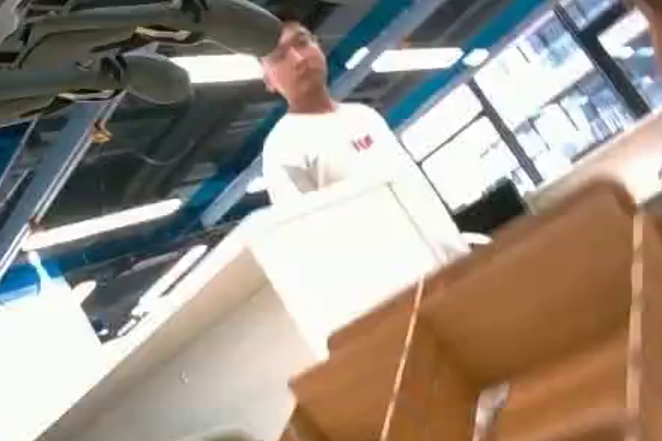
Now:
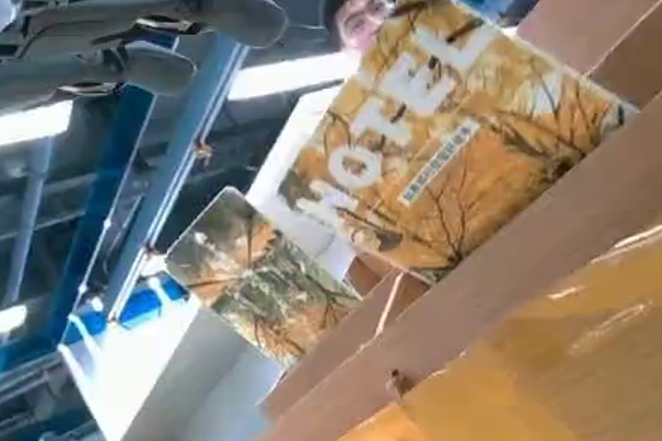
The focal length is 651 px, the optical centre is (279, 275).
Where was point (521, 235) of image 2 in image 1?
out of view
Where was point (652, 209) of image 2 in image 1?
out of view
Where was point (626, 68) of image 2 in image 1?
out of view
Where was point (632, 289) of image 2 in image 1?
out of view
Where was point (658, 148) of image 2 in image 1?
out of view
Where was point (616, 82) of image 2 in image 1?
out of view
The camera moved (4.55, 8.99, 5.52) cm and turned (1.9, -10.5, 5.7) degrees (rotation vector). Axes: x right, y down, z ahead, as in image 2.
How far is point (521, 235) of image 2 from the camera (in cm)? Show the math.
Match in image 1: out of view, so can't triangulate
Depth by eye ≈ 11.6 cm
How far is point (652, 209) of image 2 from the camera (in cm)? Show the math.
Match in image 1: out of view, so can't triangulate
Depth by eye ≈ 9.8 cm
